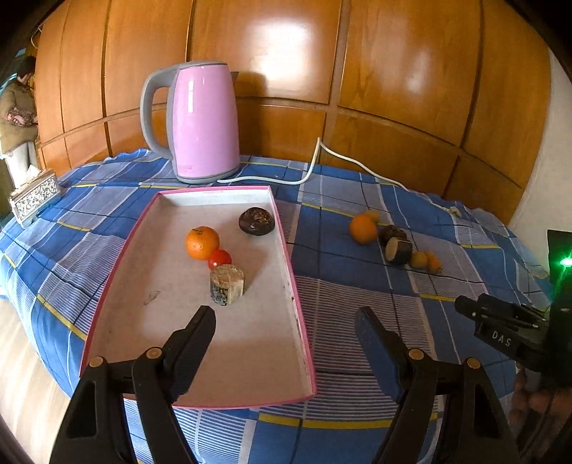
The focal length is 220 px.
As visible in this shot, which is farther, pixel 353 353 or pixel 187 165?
pixel 187 165

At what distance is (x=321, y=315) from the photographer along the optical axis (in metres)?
0.208

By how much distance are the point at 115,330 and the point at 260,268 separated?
0.174 m

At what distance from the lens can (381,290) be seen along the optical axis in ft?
0.800

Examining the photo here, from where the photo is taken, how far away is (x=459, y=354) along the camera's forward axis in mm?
170

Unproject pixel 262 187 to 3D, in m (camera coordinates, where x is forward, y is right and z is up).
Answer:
(0.333, -0.033, 0.096)

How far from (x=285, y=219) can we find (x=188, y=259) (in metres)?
0.152

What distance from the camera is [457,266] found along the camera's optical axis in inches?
11.69

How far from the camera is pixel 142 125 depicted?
0.958 feet

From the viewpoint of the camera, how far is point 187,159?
0.364 m

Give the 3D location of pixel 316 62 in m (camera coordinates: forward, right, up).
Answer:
(0.374, 0.076, 0.435)

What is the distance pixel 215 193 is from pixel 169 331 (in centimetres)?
22.6

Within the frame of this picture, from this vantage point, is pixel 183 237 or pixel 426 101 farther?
pixel 426 101

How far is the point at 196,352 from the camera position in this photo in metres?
0.081

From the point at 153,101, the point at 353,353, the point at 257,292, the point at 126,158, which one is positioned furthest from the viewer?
the point at 126,158

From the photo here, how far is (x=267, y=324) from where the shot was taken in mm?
192

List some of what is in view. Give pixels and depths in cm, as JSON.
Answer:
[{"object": "small red tomato", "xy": [219, 258], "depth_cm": 22.0}, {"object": "pink-rimmed tray", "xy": [287, 272], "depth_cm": 20.7}, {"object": "orange fruit", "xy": [202, 243], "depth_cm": 22.4}, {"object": "pale cut cylinder", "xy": [226, 290], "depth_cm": 19.0}]

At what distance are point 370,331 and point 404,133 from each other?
1.822 feet
